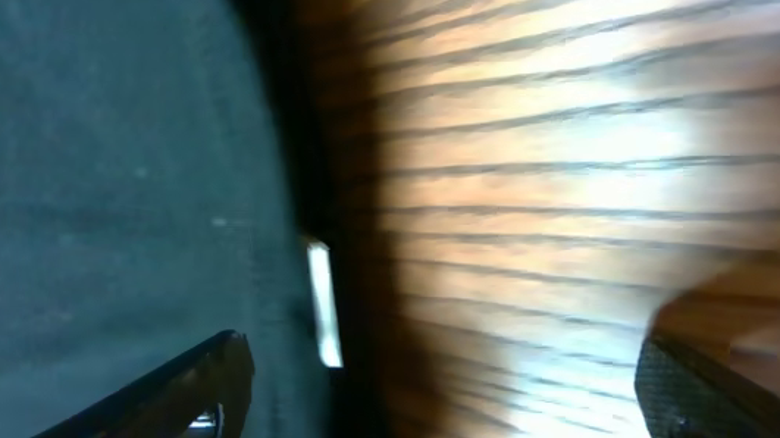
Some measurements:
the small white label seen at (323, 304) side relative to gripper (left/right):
left
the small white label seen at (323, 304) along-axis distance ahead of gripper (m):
0.037
